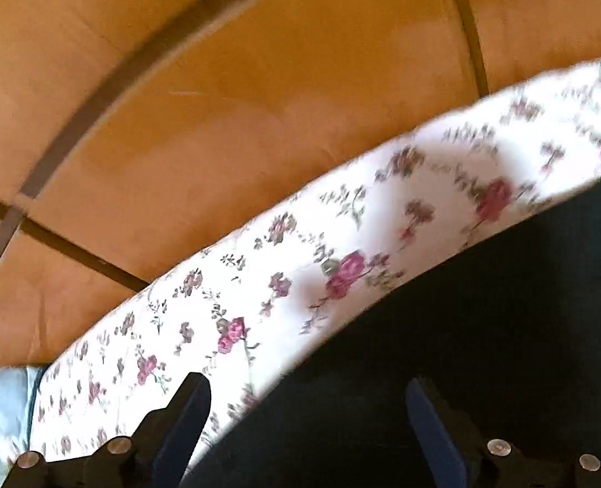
Depth ordering question: the sheet @ (x=311, y=254) in front of the pants @ (x=532, y=342) relative to the camera? (yes/no) no
camera to the spot at pixel (x=84, y=286) distance pls
Measure in centimeters. Round it. Just the number. 32
Is the spot at pixel (x=80, y=415) more distant from the camera than 10 centimeters? (yes/no) yes
